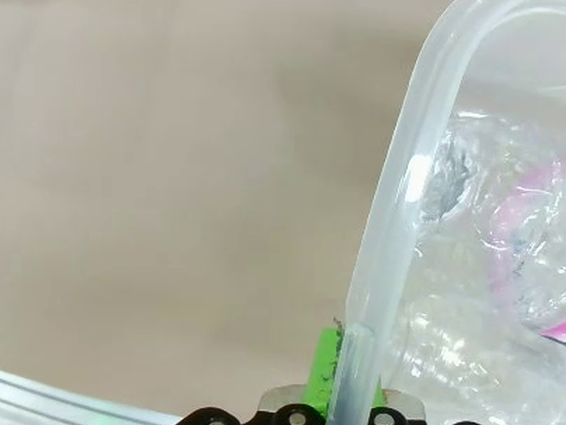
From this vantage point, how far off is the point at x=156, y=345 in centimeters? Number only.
34.9

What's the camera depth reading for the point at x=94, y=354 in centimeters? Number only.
35.2

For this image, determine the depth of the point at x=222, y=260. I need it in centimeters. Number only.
33.5

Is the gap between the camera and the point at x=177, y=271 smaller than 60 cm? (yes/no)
Yes.

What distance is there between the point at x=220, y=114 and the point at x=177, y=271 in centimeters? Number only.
10.8

